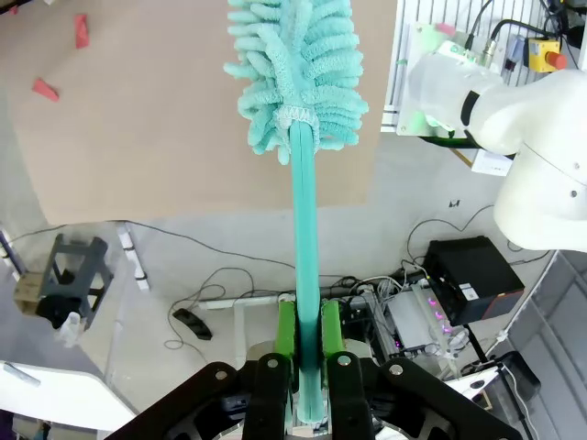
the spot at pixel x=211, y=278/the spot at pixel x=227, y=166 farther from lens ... The spot at pixel x=211, y=278
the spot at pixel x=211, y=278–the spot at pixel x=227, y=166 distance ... 148 centimeters
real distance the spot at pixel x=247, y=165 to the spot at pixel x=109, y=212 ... 26 centimeters
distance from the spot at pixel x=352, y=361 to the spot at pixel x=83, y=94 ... 49 centimeters
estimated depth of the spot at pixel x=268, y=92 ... 14 centimeters
